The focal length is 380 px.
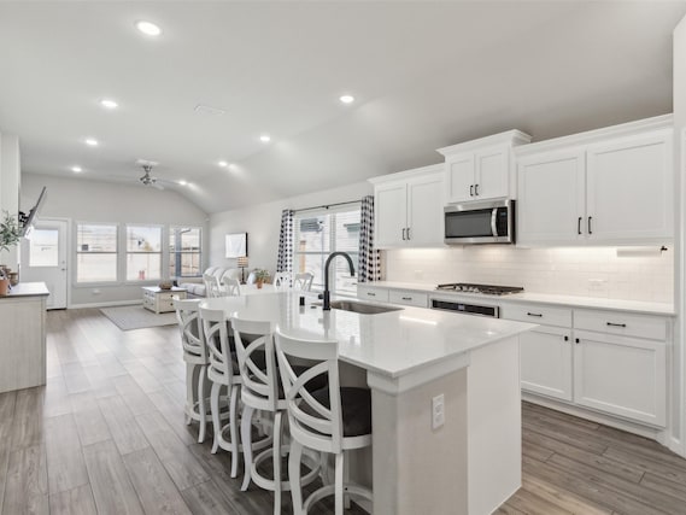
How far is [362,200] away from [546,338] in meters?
3.39

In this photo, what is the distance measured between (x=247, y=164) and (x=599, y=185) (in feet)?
18.7

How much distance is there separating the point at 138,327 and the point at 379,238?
4506 millimetres

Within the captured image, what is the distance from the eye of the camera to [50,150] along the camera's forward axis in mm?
6433

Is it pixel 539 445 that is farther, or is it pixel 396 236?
pixel 396 236

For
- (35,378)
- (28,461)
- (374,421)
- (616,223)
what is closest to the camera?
(374,421)

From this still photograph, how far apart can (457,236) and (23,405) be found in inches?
175

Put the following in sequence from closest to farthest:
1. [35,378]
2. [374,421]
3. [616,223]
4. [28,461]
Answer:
[374,421] < [28,461] < [616,223] < [35,378]

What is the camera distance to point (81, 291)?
892 cm

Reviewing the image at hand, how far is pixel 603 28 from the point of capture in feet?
8.75

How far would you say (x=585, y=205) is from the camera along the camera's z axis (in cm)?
321

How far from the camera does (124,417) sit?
3.12 m

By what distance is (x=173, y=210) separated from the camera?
1023 centimetres

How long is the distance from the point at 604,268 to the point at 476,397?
242 cm

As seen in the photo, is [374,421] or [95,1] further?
[95,1]

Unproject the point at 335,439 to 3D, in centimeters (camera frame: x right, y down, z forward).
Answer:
(-3, 75, 157)

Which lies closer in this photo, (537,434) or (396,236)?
(537,434)

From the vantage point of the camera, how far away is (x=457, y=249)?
4.68 meters

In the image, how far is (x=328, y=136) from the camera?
5.25m

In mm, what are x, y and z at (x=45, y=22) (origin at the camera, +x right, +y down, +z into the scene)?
(-2239, -1770, 2886)

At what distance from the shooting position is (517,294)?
369 centimetres

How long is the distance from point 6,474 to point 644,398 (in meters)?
4.25

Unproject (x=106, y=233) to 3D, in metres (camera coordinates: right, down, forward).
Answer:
(-5.76, -0.59, 9.35)
